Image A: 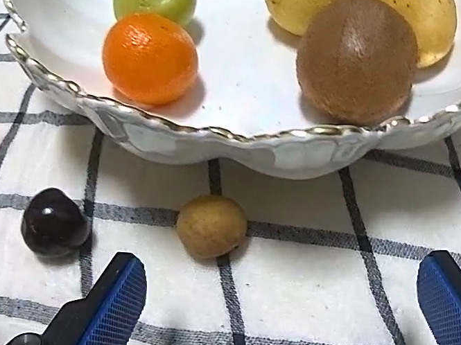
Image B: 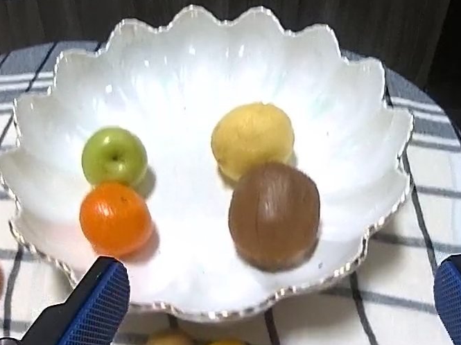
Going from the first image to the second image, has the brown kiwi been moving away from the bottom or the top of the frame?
the top
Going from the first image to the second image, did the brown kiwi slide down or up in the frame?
down
